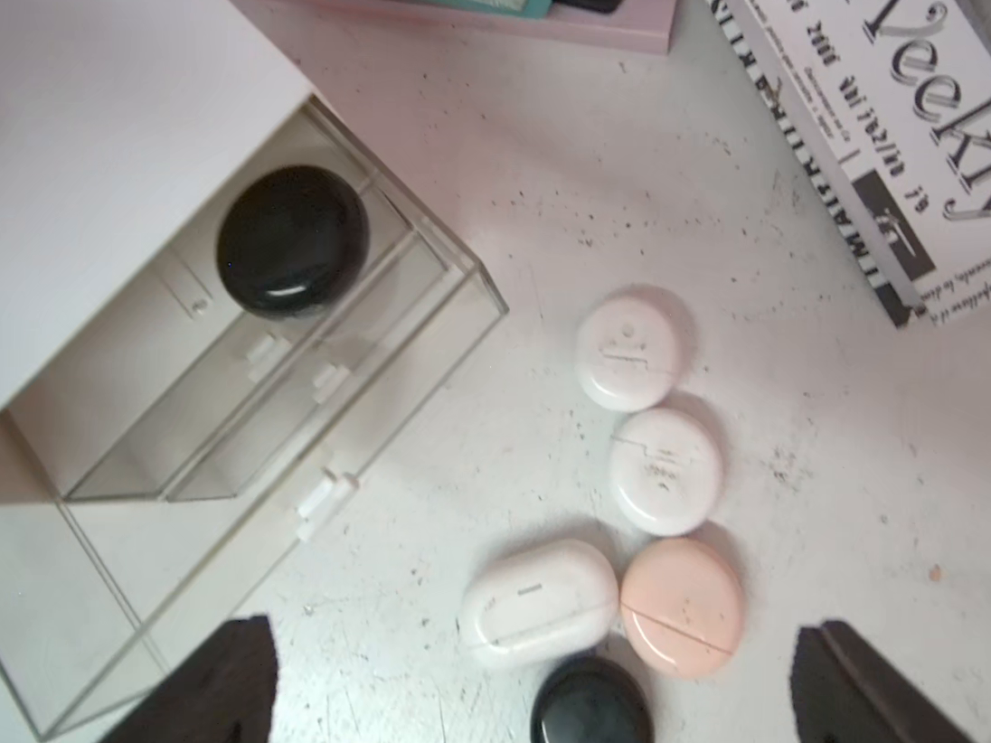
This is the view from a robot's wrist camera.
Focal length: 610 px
how much further does the gripper need to advance to be level with the smooth white case near (542, 604)
=> 109 millimetres along the approach axis.
How far to the side of the end effector does the smooth white case near (542, 604) lie?
=> 3 millimetres to the left, more or less.
